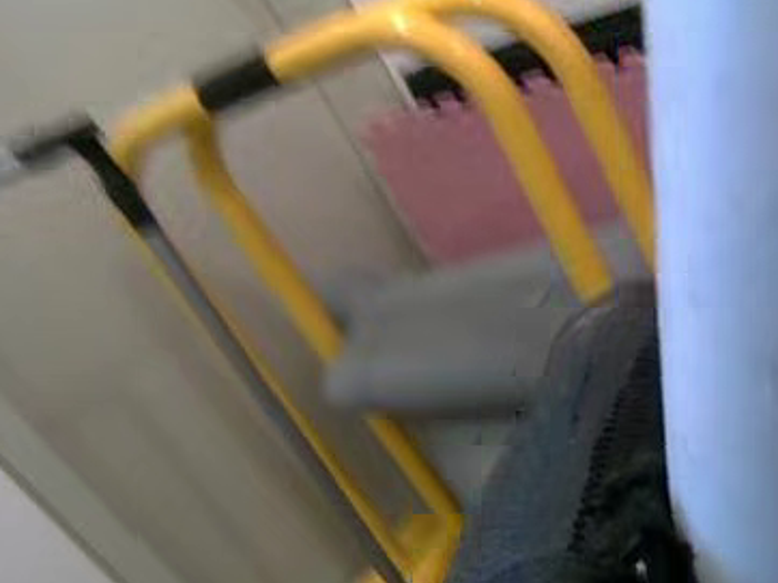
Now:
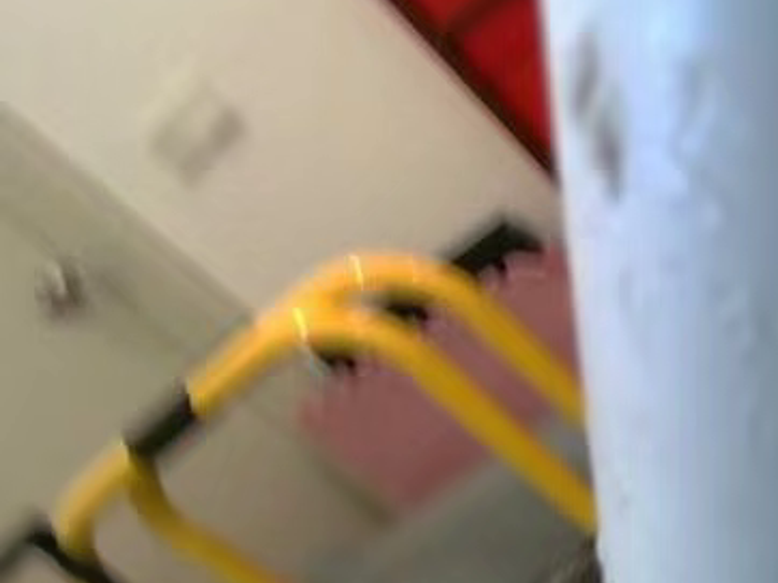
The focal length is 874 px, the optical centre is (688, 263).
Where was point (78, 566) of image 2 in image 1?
[114, 178]
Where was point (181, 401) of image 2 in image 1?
[253, 58]
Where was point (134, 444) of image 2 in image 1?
[199, 87]
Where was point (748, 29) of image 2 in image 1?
out of view
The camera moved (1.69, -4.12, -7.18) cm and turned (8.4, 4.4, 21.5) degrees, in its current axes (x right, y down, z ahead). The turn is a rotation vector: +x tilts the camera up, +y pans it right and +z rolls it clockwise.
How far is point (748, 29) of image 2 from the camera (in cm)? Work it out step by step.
Same point in image 1: out of view, so can't triangulate
Depth by eye ~ 4.4 cm
